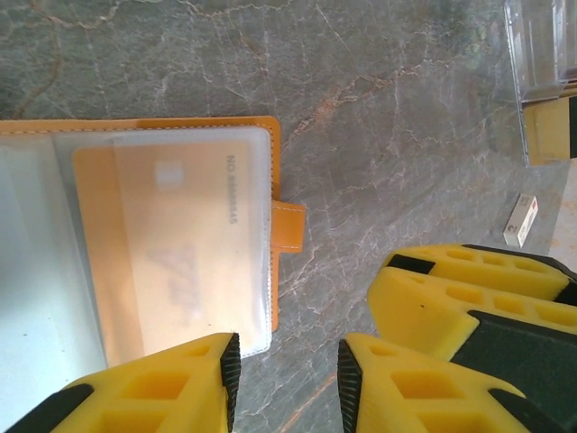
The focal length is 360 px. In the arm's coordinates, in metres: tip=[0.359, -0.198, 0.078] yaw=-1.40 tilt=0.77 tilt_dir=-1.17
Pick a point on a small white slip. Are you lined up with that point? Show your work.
Small white slip: at (521, 219)
Where the gripper would land if it went straight down: (188, 281)
Gap right in the image ≈ 0.394 m
Gap up in the image ≈ -0.061 m, after correcting for the viewing angle (in raw pixels, the point is above the landing spot)
Image right, in the arm's axes = (cos(yaw), sin(yaw)) = (cos(-1.40), sin(-1.40)) = (0.170, -0.985)
Image up, in the arm's axes = (-sin(yaw), cos(yaw)) = (0.985, 0.170)
Move = gap right × image right + gap up × image up = 0.394 × (0.170, -0.985) + (-0.061) × (0.985, 0.170) = (0.007, -0.398) m
Goal = tip + move = (0.359, -0.198) + (0.007, -0.398) = (0.366, -0.596) m
Length of the move = √(0.007² + (-0.398)²) = 0.398 m
Lined up (within 0.02 m)? 0.398 ≥ 0.02, so no
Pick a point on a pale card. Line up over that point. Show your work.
Pale card: at (176, 248)
Where the gripper would land if it went straight down: (188, 281)
Gap right in the image ≈ -0.004 m
Gap up in the image ≈ 0.014 m
Image right, in the arm's axes = (cos(yaw), sin(yaw)) = (cos(-1.40), sin(-1.40)) = (0.170, -0.985)
Image up, in the arm's axes = (-sin(yaw), cos(yaw)) = (0.985, 0.170)
Move = gap right × image right + gap up × image up = -0.004 × (0.170, -0.985) + 0.014 × (0.985, 0.170) = (0.013, 0.006) m
Goal = tip + move = (0.359, -0.198) + (0.013, 0.006) = (0.372, -0.192) m
Length of the move = √(0.013² + 0.006²) = 0.014 m
Lined up already (within 0.02 m)? 0.014 < 0.02, so yes
